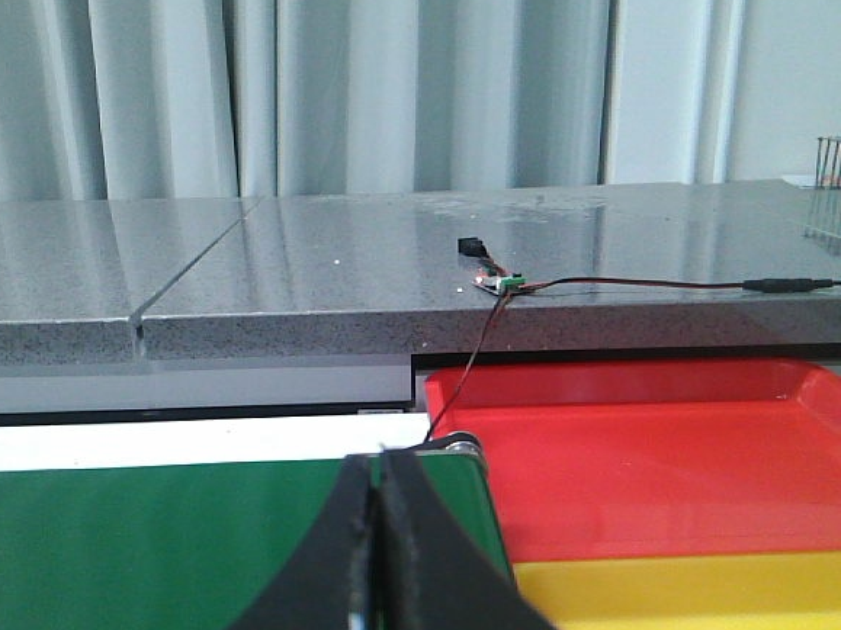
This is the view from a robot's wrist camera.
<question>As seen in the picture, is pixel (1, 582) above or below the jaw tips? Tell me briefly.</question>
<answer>In the picture, pixel (1, 582) is below the jaw tips.</answer>
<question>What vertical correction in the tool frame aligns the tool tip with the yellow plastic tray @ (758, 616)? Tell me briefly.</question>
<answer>It's 0.20 metres down.</answer>
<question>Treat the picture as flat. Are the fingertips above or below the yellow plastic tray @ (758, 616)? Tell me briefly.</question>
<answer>In the picture, the fingertips are above the yellow plastic tray @ (758, 616).</answer>
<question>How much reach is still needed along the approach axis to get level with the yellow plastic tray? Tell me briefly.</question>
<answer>Something like 0.19 metres.</answer>
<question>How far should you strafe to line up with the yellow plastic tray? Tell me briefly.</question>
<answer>Around 0.19 metres to the right.</answer>
